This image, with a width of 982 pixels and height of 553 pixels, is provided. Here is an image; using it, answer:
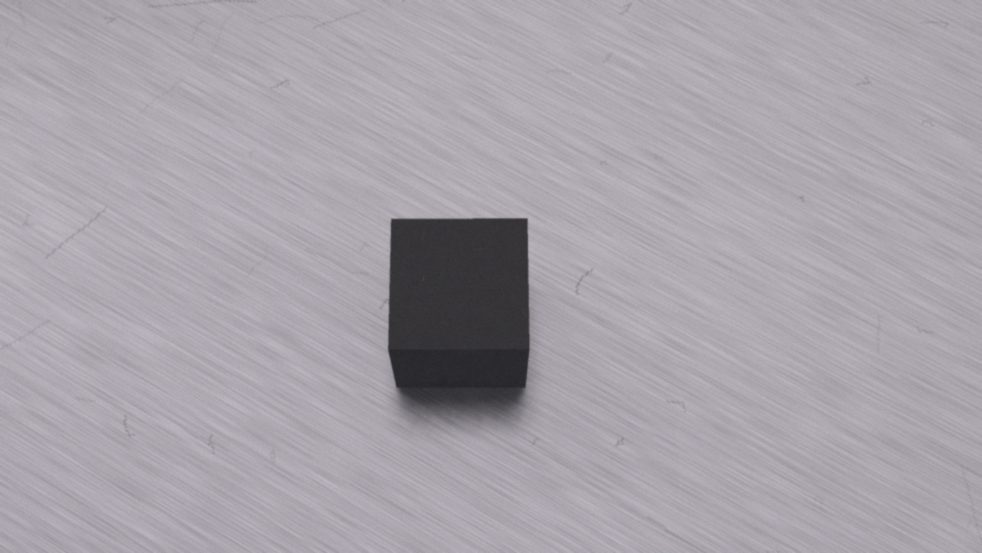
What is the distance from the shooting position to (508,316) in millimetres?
346

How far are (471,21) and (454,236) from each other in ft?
0.297

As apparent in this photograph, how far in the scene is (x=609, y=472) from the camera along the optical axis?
1.206 feet

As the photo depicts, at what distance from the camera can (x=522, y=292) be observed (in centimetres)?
34.8

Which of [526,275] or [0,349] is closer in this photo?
[526,275]

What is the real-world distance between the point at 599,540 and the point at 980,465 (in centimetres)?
10.4

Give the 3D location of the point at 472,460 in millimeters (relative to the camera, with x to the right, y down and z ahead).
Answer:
(-5, 49, 369)

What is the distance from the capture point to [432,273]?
34.9 centimetres

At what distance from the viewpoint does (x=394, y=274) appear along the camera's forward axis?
349 millimetres

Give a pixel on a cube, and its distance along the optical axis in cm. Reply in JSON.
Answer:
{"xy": [459, 302], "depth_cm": 34.7}

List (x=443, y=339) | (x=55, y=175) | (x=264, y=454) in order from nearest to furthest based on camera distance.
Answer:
(x=443, y=339), (x=264, y=454), (x=55, y=175)

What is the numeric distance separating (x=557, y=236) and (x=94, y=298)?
0.130m

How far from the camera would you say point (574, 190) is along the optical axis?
0.396m

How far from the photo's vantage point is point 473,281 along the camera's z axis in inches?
13.73

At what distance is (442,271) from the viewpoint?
0.350 meters

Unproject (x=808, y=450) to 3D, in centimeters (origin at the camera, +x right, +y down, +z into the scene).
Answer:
(8.5, 4.6, 37.0)

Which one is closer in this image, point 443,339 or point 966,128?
point 443,339

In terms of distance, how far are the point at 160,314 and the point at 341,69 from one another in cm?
9.0
